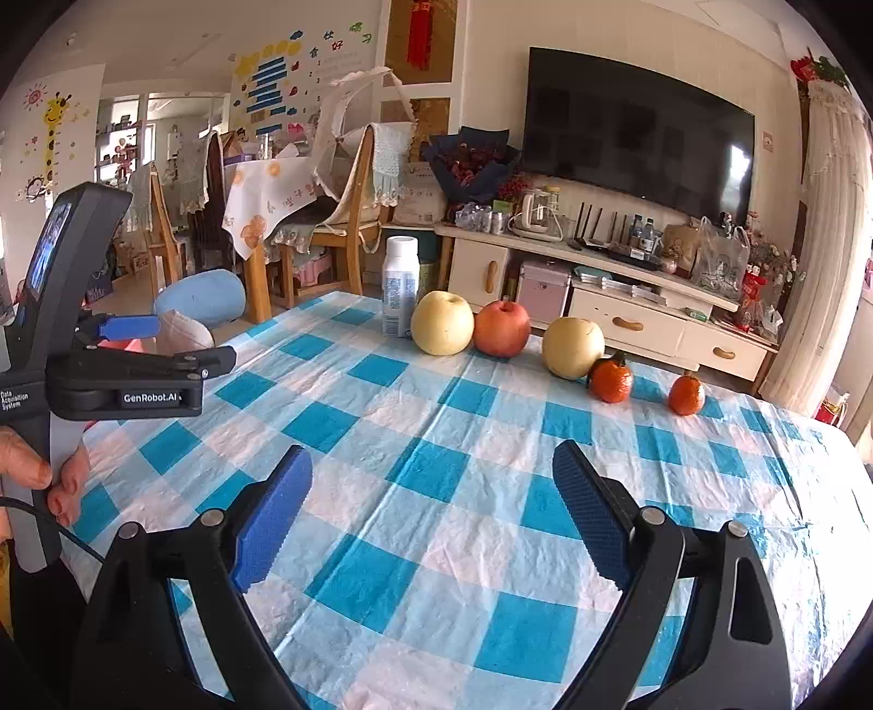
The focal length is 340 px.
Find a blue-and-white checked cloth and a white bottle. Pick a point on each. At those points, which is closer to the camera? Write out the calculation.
Blue-and-white checked cloth: pixel (435, 575), depth ≈ 18.1 cm
White bottle: pixel (401, 250), depth ≈ 40.4 cm
Depths: 18.1 < 40.4
Answer: blue-and-white checked cloth
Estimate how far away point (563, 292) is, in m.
1.285
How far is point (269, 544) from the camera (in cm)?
7.5
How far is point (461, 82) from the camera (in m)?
1.278
